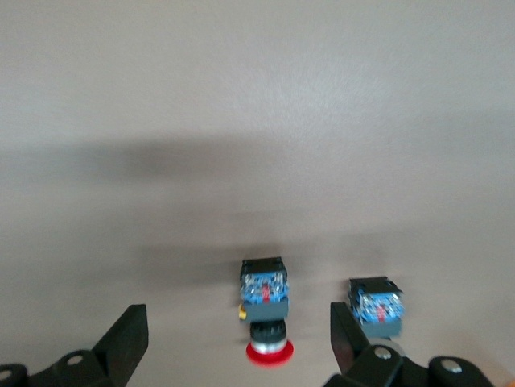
**Going 2.8 cm along the direction the fingers point: short of the button at (265, 314) still?**
yes

**Follow the gripper's pointing line: does it get within 1.7 cm of the button at (265, 314)?**
no

